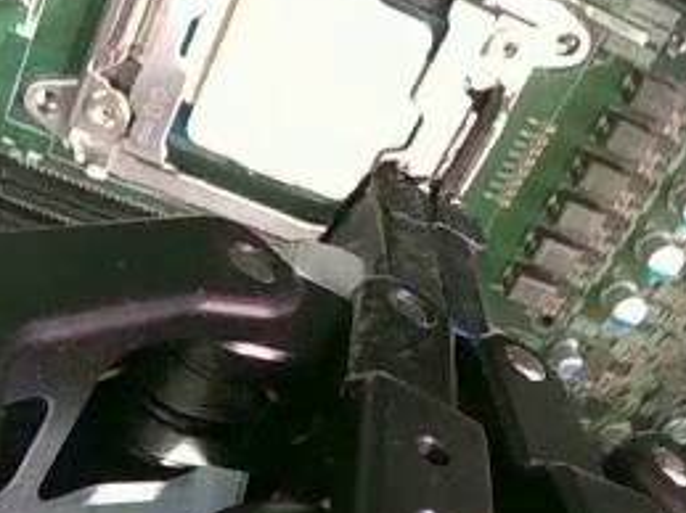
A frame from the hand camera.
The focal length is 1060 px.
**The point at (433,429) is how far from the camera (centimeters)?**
9.4 centimeters

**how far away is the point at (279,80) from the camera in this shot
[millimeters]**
212 millimeters

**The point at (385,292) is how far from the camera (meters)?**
0.121 meters

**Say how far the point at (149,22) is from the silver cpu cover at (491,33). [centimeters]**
6.8 centimeters

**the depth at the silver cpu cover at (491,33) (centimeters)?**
21.1 centimeters

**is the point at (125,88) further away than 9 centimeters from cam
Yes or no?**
yes

